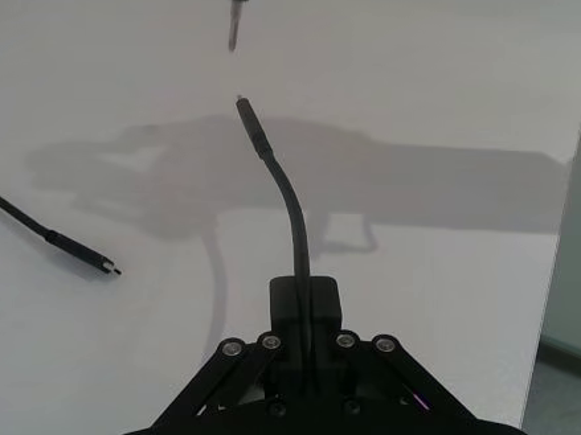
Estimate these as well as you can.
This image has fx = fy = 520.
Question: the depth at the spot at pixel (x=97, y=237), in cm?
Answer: 26.6 centimetres

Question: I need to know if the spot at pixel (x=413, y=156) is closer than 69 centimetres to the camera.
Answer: yes

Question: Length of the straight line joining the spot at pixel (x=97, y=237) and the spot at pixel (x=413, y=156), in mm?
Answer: 183 millimetres

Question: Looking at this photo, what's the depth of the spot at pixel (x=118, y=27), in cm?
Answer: 45.2 centimetres

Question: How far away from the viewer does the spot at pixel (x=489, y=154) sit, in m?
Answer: 0.306 metres

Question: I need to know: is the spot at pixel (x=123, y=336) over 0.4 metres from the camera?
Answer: no

